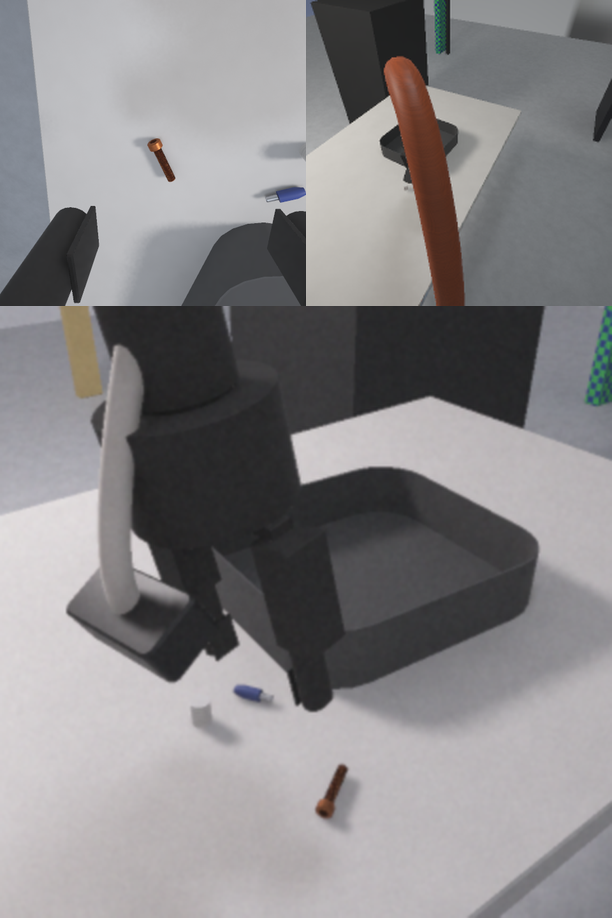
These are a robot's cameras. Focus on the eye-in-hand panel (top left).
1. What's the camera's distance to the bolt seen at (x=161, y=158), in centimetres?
20.5 cm.
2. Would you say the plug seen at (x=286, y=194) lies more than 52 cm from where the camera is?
No.
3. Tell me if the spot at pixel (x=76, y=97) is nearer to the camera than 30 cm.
Yes.
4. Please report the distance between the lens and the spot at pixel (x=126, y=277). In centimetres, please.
31.2 cm.
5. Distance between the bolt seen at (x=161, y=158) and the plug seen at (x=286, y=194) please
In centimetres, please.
11.7 cm.
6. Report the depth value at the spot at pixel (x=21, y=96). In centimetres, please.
96.2 cm.
